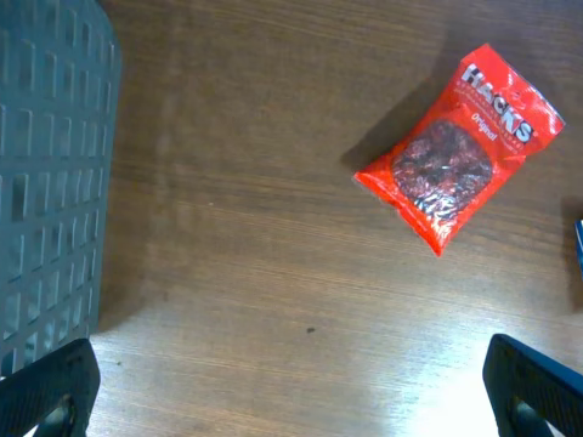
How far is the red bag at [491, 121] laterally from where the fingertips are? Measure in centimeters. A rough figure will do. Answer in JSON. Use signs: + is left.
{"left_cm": -18}
